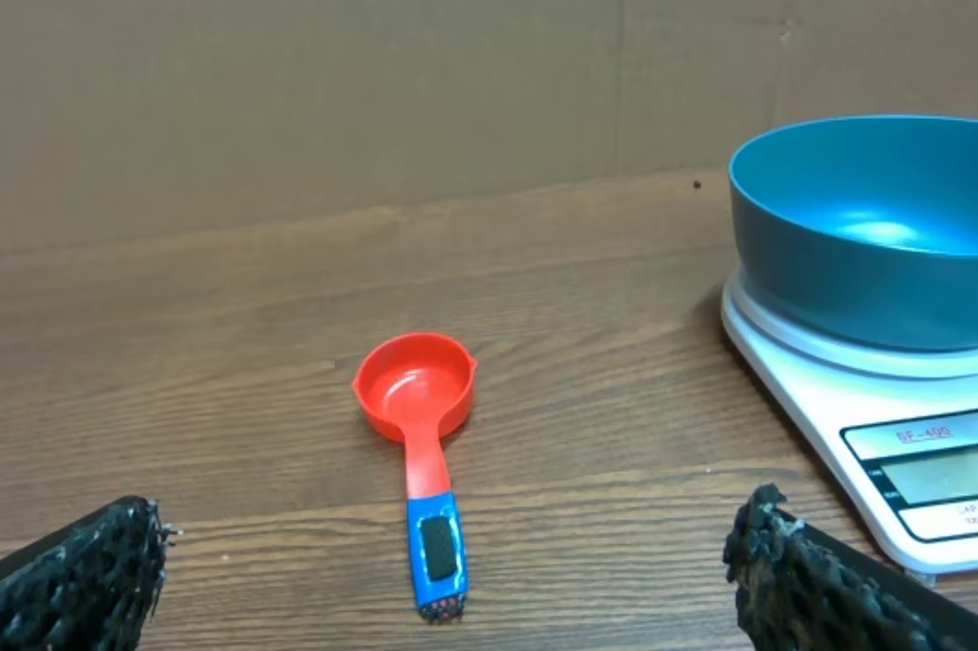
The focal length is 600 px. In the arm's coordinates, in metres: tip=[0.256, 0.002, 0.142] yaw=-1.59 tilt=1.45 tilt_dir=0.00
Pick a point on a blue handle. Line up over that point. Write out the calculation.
Blue handle: pixel (435, 518)
Where the gripper would land: below the image
Error right in the image ~ -0.022 m
Error up in the image ~ 0.108 m
Image right, in the arm's axes = (cos(yaw), sin(yaw)) = (cos(-1.59), sin(-1.59)) = (-0.019, -1.000)
Image up, in the arm's axes = (-sin(yaw), cos(yaw)) = (1.000, -0.019)
Move = error right * image right + error up * image up = -0.022 * (-0.019, -1.000) + 0.108 * (1.000, -0.019) = (0.108, 0.020) m
Target = tip + move = (0.256, 0.002) + (0.108, 0.020) = (0.364, 0.022) m
Length of the move = sqrt(0.108**2 + 0.020**2) = 0.110 m
Lined up before the move (within 0.02 m)? 0.110 >= 0.02, so no
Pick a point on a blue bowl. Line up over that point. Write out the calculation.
Blue bowl: pixel (890, 200)
Where the gripper would land: below the image
Error right in the image ~ 0.253 m
Error up in the image ~ 0.278 m
Image right, in the arm's axes = (cos(yaw), sin(yaw)) = (cos(-1.59), sin(-1.59)) = (-0.019, -1.000)
Image up, in the arm's axes = (-sin(yaw), cos(yaw)) = (1.000, -0.019)
Move = error right * image right + error up * image up = 0.253 * (-0.019, -1.000) + 0.278 * (1.000, -0.019) = (0.273, -0.258) m
Target = tip + move = (0.256, 0.002) + (0.273, -0.258) = (0.529, -0.256) m
Length of the move = sqrt(0.273**2 + (-0.258)**2) = 0.376 m
Lined up before the move (within 0.02 m)? 0.376 >= 0.02, so no
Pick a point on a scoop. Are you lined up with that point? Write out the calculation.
Scoop: pixel (413, 381)
Where the gripper would land: below the image
Error right in the image ~ -0.038 m
Error up in the image ~ 0.203 m
Image right, in the arm's axes = (cos(yaw), sin(yaw)) = (cos(-1.59), sin(-1.59)) = (-0.019, -1.000)
Image up, in the arm's axes = (-sin(yaw), cos(yaw)) = (1.000, -0.019)
Move = error right * image right + error up * image up = -0.038 * (-0.019, -1.000) + 0.203 * (1.000, -0.019) = (0.204, 0.034) m
Target = tip + move = (0.256, 0.002) + (0.204, 0.034) = (0.460, 0.036) m
Length of the move = sqrt(0.204**2 + 0.034**2) = 0.207 m
Lined up (within 0.02 m)? 0.207 >= 0.02, so no
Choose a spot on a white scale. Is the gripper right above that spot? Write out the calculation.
White scale: pixel (919, 420)
Where the gripper would land: below the image
Error right in the image ~ 0.195 m
Error up in the image ~ 0.137 m
Image right, in the arm's axes = (cos(yaw), sin(yaw)) = (cos(-1.59), sin(-1.59)) = (-0.019, -1.000)
Image up, in the arm's axes = (-sin(yaw), cos(yaw)) = (1.000, -0.019)
Move = error right * image right + error up * image up = 0.195 * (-0.019, -1.000) + 0.137 * (1.000, -0.019) = (0.133, -0.198) m
Target = tip + move = (0.256, 0.002) + (0.133, -0.198) = (0.389, -0.196) m
Length of the move = sqrt(0.133**2 + (-0.198)**2) = 0.239 m
Lined up (within 0.02 m)? 0.239 >= 0.02, so no
